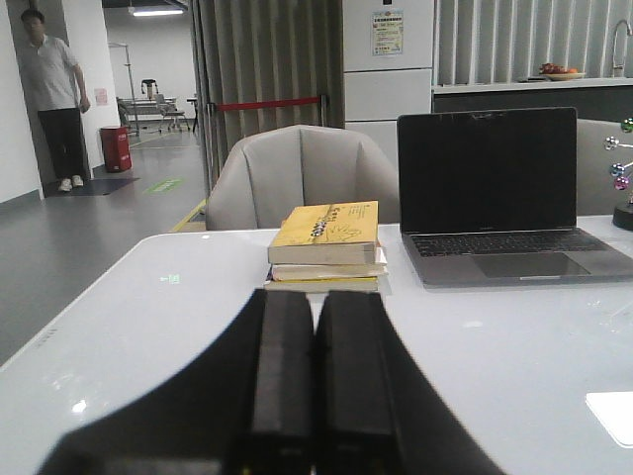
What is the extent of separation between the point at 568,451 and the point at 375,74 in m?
3.06

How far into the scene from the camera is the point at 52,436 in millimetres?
407

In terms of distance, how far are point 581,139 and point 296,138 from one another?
667 millimetres

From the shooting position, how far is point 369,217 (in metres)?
0.74

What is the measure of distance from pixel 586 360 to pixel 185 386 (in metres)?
0.50

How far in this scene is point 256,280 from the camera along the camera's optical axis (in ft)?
2.31

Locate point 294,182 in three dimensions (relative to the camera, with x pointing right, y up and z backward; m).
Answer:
(-0.058, 0.083, -1.218)

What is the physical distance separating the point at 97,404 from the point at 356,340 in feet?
1.43

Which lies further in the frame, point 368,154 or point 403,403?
point 368,154

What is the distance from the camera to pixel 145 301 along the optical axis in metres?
0.65

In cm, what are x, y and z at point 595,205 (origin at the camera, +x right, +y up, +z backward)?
(60.5, 2.2, -106.3)

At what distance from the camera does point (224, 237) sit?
35.32 inches

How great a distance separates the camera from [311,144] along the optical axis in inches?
48.26

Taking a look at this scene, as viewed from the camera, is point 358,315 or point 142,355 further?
point 142,355

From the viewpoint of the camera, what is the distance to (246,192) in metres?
1.15

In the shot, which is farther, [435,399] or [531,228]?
[531,228]

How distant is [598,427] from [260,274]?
1.516 ft

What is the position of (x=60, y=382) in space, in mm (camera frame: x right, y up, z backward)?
(-253, -164, -482)

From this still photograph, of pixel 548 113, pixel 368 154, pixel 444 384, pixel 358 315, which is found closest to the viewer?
pixel 358 315

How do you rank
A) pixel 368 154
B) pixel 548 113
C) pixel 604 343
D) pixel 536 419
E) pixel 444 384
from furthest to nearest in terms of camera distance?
pixel 368 154, pixel 548 113, pixel 604 343, pixel 444 384, pixel 536 419

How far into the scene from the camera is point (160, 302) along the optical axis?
25.45 inches

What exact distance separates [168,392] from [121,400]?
43.1cm

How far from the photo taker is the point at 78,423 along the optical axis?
16.60 inches
